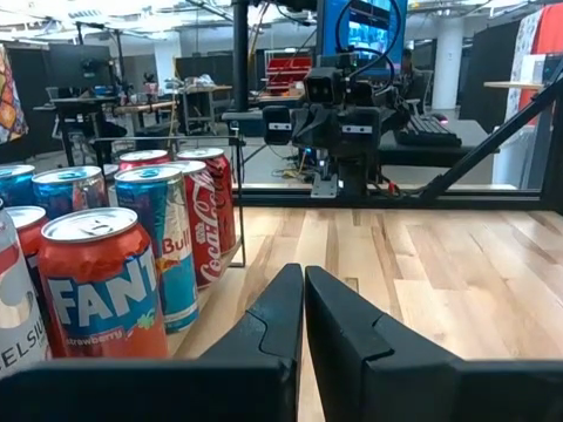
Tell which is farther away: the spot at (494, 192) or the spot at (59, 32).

The spot at (59, 32) sits farther back.

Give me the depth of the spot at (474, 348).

Its depth is about 35.9 cm.

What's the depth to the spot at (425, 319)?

Close to 40.5 cm.

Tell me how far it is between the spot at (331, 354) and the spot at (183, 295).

~26.3 cm

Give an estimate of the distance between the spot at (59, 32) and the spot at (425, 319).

About 571.6 cm apart.

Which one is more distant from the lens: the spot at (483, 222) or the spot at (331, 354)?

The farther one is the spot at (483, 222).

